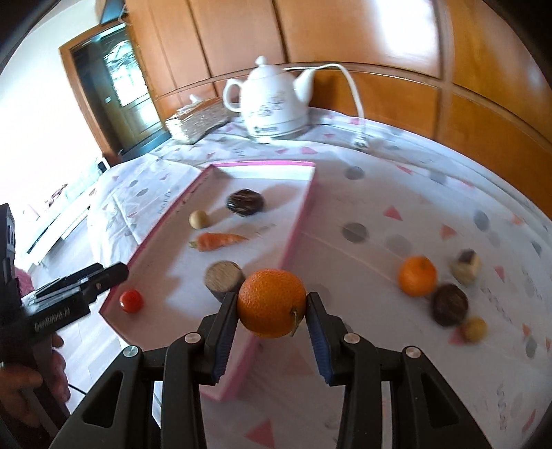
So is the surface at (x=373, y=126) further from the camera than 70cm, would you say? no
